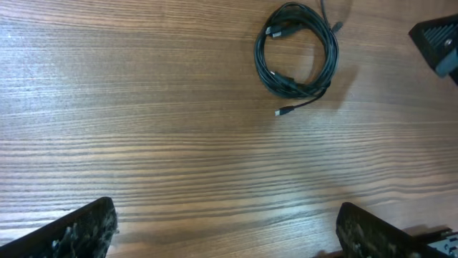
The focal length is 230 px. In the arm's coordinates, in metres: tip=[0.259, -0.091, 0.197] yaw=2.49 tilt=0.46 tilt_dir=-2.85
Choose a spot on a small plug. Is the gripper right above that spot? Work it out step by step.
Small plug: at (285, 110)
Where the gripper would land: (182, 141)
Error right in the image ~ 0.147 m
Error up in the image ~ 0.042 m
Image right, in the arm's axes = (cos(yaw), sin(yaw)) = (cos(2.49), sin(2.49)) = (-0.795, 0.606)
Image up, in the arm's axes = (-sin(yaw), cos(yaw)) = (-0.606, -0.795)
Move = error right * image right + error up * image up = 0.147 * (-0.795, 0.606) + 0.042 * (-0.606, -0.795) = (-0.142, 0.056) m
New position = tip + move = (0.259, -0.091) + (-0.142, 0.056) = (0.117, -0.035) m
Distance to move = sqrt((-0.142)**2 + 0.056**2) = 0.153 m
Lined up (within 0.02 m)? 0.153 >= 0.02, so no
